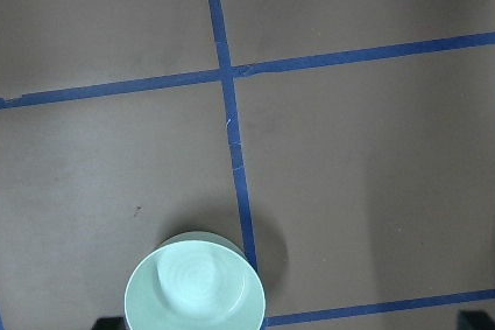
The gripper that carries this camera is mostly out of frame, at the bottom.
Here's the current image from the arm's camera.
(1) Give the depth of the cup @ (x=195, y=302) relative to the camera. Answer in centimeters. Digits only.
Solution: 50.5
(2) Relative to where the hand is now, is the cup @ (x=195, y=302) left or right?
Solution: left
